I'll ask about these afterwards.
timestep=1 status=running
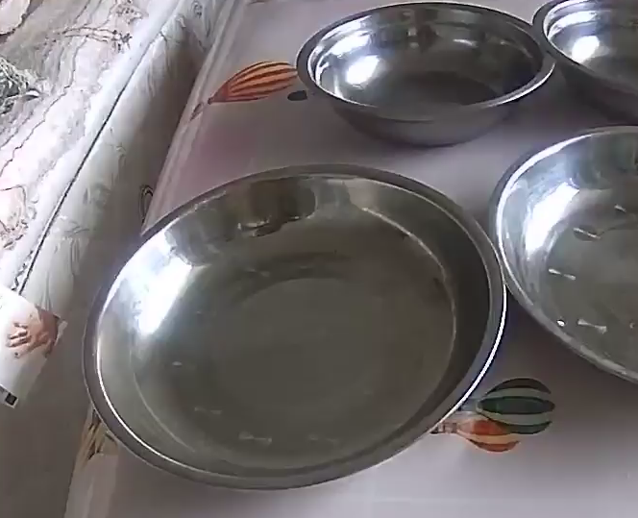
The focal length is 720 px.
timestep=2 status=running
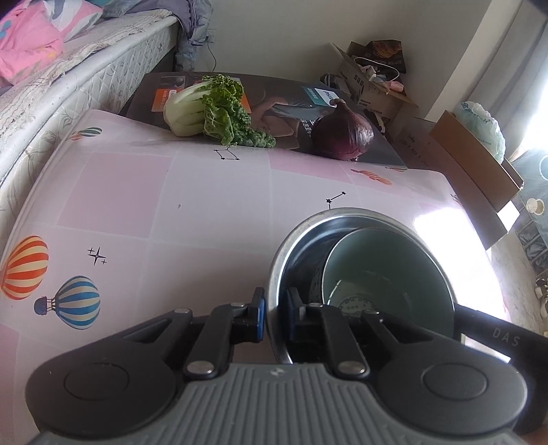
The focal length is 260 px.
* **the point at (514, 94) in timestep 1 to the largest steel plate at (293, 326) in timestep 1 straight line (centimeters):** 20
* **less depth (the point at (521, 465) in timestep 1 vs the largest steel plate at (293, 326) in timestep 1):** point at (521, 465) in timestep 1
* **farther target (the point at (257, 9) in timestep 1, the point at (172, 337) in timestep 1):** point at (257, 9) in timestep 1
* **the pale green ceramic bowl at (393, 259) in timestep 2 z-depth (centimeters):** 19
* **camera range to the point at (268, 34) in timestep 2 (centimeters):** 117
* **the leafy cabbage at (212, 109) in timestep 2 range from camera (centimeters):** 29
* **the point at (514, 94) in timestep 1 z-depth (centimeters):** 42
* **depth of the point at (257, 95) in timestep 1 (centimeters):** 55
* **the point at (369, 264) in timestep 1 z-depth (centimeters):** 38
